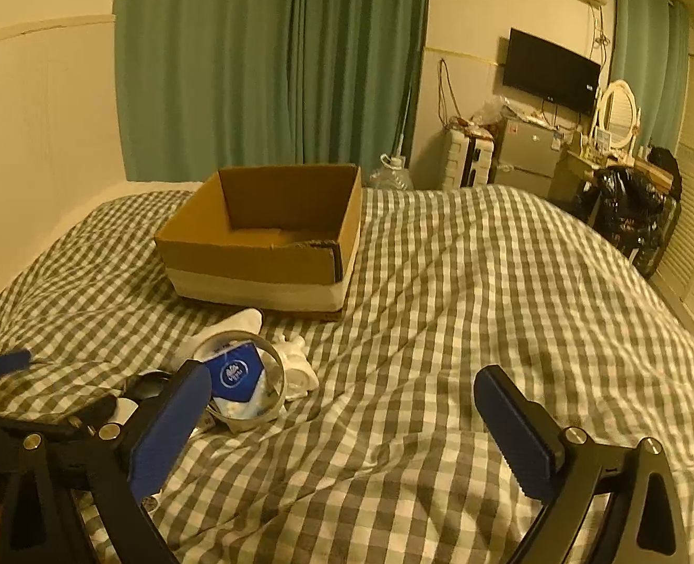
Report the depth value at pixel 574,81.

147.6 cm

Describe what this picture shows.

An open cardboard box and a small cluster of items, including a roll of tape, sit on a checkered bedspread, with green curtains, a wall-mounted screen and a mirror in the background and black gripper fingers in the foreground.

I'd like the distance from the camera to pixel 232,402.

23.9 cm

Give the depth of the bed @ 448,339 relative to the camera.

29.2 cm

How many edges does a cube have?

A cube has twelve edges.

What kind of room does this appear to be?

It appears to be a bedroom.

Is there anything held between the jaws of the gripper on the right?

No, nothing is visibly held by the gripper on the right.

